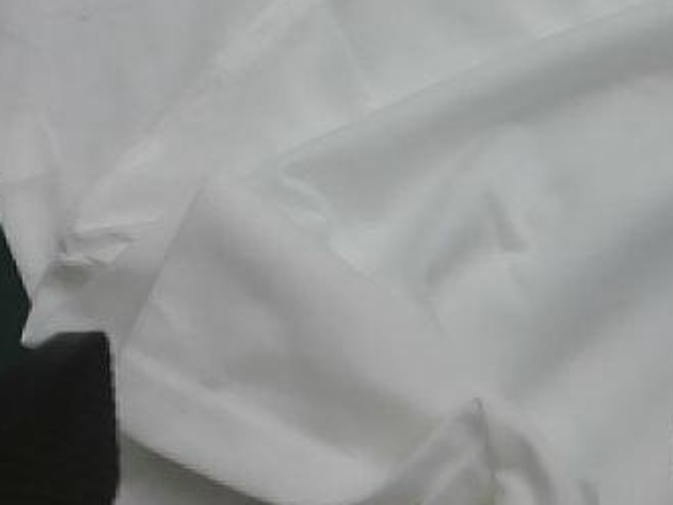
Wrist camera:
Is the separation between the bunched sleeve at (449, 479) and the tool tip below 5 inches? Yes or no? no
